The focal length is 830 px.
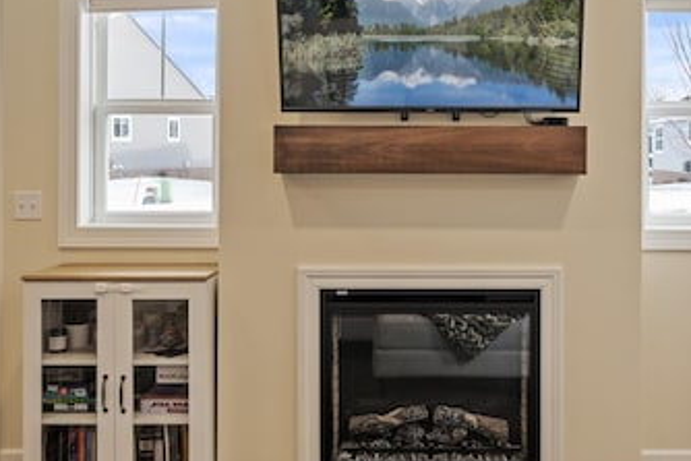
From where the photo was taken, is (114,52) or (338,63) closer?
(338,63)

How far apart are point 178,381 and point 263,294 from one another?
18.5 inches

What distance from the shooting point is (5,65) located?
3.81 metres

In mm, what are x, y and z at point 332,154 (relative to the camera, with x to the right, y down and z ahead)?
(-49, -299, 3249)

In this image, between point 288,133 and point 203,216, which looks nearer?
point 288,133

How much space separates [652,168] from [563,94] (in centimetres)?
78

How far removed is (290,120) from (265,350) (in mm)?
928

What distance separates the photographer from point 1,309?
3912 mm

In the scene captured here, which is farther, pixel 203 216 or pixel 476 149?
pixel 203 216

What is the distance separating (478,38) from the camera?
319cm

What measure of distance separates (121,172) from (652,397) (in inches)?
102

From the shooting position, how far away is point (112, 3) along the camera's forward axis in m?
3.79

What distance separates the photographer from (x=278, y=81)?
3.35m

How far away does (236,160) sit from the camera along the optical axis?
3.40 meters

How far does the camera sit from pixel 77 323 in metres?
3.49

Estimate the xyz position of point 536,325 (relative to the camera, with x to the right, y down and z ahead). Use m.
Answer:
(0.77, 0.38, 3.32)

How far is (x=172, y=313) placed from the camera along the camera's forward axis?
345 centimetres

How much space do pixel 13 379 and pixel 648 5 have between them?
3.28 m

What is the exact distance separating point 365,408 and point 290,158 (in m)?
1.06

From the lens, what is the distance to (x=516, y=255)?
10.9 feet

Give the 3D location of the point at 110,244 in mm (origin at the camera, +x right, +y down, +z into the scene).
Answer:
(-1023, 55, 3832)
